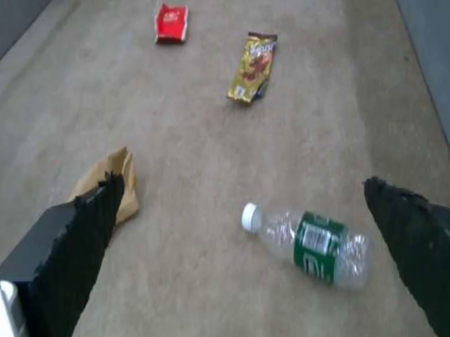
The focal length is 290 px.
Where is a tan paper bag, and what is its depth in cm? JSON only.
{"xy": [118, 162], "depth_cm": 52.2}
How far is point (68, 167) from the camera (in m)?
0.628
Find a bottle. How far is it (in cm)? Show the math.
Pixel: (317, 243)
Endpoints: (243, 210), (368, 268)
Span in pixels = sqrt((368 - 243)^2 + (268 - 210)^2) = 138 px
Physical span ≈ 17.8 cm
Distance from the camera = focal length * physical span / span in pixels = 290 * 17.8 / 138 = 37.4 cm
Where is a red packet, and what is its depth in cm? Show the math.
Pixel: (171, 20)
Endpoints: (155, 23), (187, 23)
Span in pixels = 187 - 155 = 32 px
Physical span ≈ 9.0 cm
Distance from the camera = focal length * physical span / span in pixels = 290 * 9.0 / 32 = 81.6 cm
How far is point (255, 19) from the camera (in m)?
0.800
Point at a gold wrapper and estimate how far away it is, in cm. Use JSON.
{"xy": [252, 76], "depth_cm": 65.5}
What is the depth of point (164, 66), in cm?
76.5
